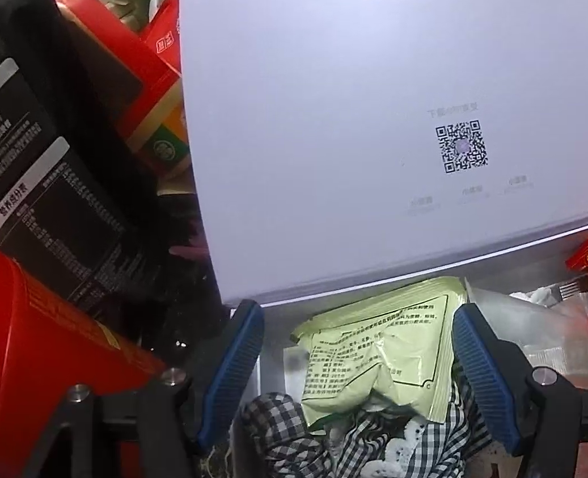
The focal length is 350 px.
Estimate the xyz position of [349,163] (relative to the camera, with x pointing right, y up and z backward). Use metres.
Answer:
(0.021, 0.029, -0.131)

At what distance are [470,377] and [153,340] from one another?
0.205 metres

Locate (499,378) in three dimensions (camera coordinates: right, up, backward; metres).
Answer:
(0.049, -0.036, -0.070)

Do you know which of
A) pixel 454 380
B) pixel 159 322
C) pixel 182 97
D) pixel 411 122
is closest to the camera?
pixel 454 380

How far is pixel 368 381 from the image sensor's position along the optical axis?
10.9 centimetres

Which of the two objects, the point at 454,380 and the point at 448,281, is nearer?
the point at 454,380

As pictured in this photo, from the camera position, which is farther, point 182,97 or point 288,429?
point 182,97

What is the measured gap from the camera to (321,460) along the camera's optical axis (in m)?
0.108

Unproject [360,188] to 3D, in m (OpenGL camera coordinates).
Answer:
(0.026, 0.019, -0.131)

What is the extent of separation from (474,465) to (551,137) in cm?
13.4

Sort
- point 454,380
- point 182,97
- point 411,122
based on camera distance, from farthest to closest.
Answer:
point 182,97, point 411,122, point 454,380

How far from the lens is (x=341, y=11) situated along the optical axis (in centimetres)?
12.5

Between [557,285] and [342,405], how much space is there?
0.374 feet

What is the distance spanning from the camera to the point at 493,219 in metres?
0.120

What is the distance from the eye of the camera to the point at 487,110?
4.56 inches

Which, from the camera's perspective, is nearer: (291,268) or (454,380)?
(454,380)

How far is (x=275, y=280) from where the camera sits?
0.471 ft

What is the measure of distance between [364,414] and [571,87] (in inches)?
6.23

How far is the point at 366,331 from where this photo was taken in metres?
0.129

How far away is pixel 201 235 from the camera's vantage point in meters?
0.214

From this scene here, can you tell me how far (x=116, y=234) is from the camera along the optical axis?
0.180m

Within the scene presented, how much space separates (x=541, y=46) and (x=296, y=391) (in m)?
0.206

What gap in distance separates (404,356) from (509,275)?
0.210ft
